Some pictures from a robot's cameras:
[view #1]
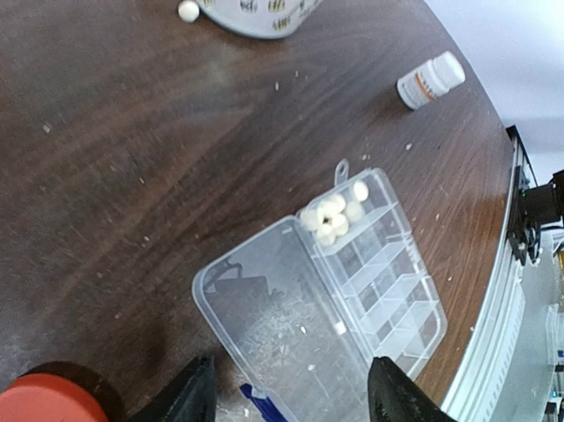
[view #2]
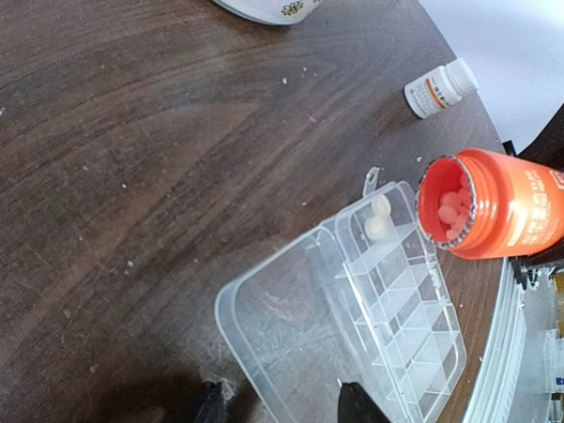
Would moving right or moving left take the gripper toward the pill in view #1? Left
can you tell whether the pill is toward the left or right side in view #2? Right
